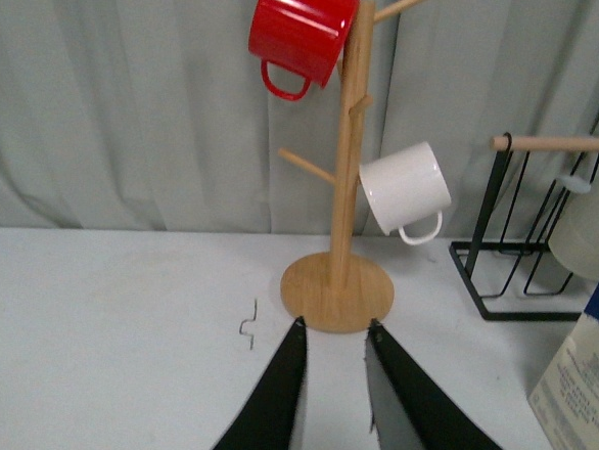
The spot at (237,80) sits 419 mm from the camera.
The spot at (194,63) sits 406 mm from the camera.
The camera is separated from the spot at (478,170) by 482 mm.
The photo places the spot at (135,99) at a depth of 424 mm.
